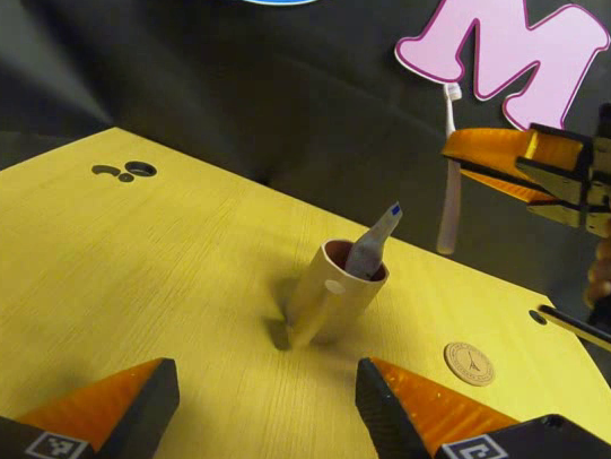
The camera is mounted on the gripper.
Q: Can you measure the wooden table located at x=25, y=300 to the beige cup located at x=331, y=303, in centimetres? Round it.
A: 26 centimetres
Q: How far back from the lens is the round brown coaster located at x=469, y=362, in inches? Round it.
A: 16 inches
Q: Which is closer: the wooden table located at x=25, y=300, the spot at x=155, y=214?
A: The wooden table located at x=25, y=300
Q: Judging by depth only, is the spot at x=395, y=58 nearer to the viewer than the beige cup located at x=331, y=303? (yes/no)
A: No
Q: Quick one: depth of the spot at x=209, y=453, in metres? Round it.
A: 0.19 metres
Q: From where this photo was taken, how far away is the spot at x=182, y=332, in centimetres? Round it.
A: 28 centimetres
